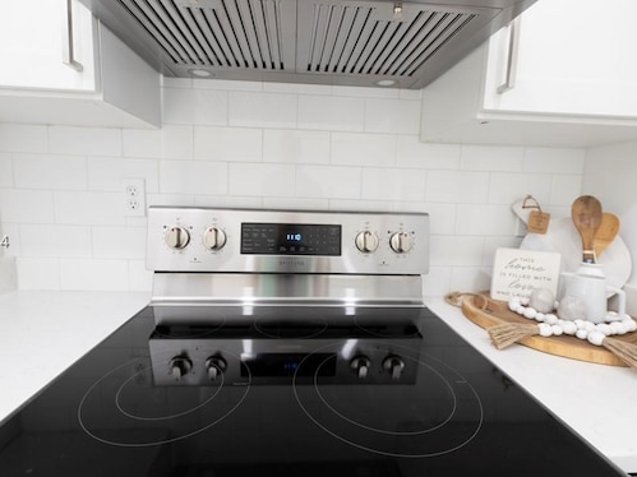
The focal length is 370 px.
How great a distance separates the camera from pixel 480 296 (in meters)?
1.03

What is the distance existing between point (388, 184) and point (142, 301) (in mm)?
786

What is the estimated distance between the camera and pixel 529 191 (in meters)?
1.15

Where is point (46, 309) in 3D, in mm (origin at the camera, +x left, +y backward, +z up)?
(685, -901, -178)

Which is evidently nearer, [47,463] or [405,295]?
[47,463]

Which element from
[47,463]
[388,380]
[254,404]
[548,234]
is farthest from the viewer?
[548,234]

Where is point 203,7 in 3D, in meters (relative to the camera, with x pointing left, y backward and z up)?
(0.19, -0.60, 0.38)

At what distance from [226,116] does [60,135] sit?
0.46 metres

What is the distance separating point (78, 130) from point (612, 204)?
4.95ft

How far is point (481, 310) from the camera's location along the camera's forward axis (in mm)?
951

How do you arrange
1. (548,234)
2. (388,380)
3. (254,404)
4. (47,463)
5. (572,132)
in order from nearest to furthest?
(47,463) → (254,404) → (388,380) → (572,132) → (548,234)

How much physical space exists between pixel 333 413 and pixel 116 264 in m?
0.84

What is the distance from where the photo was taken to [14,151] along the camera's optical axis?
3.24 ft

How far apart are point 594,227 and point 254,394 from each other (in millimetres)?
942

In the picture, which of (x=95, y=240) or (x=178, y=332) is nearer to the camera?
(x=178, y=332)

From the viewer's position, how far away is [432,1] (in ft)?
1.91

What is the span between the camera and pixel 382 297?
3.37 feet

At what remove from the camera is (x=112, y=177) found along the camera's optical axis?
1.03 metres

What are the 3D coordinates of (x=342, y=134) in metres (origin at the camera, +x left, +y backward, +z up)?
(-0.07, -1.08, 0.30)

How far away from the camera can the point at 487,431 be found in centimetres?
50

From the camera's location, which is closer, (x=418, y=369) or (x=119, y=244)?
(x=418, y=369)

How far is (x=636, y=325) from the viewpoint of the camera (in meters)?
0.84

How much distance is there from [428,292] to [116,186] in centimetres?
98
